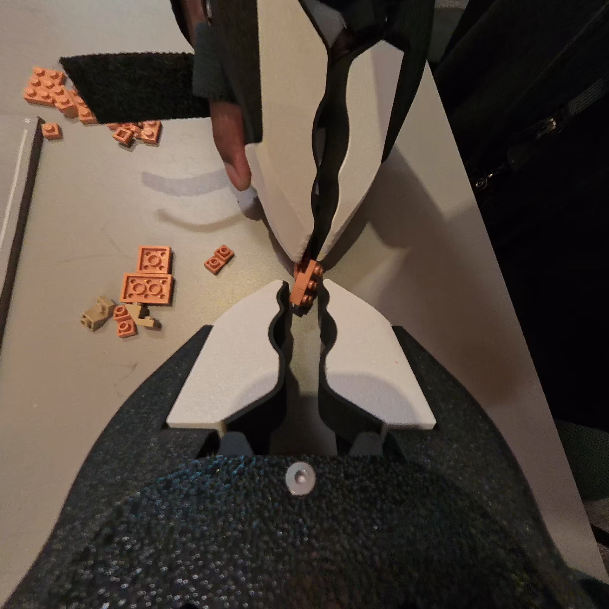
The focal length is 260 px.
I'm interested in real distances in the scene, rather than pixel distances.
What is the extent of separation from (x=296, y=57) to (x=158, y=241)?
111 mm

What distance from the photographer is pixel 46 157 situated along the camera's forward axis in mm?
150

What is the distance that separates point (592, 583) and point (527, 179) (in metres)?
0.217

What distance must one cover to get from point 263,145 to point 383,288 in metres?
0.100

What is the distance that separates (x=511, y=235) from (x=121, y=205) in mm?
242

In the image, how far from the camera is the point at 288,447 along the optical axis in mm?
131

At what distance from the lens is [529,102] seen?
0.141 meters

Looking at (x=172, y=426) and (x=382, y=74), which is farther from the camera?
(x=382, y=74)

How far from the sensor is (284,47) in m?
0.085

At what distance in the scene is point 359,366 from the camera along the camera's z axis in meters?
0.078

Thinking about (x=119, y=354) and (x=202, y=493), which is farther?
(x=119, y=354)

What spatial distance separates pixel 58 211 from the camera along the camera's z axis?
144 mm

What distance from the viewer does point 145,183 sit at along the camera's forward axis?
153 millimetres

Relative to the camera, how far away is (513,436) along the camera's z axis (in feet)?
0.471

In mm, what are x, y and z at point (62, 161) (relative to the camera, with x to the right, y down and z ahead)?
(-143, -84, 151)

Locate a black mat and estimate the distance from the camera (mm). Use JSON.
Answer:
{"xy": [132, 85], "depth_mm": 108}

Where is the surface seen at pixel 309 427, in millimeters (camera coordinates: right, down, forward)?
(3, 65, 134)

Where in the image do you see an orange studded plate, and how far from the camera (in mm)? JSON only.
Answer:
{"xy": [305, 284], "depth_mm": 131}

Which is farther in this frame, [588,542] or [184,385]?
[588,542]
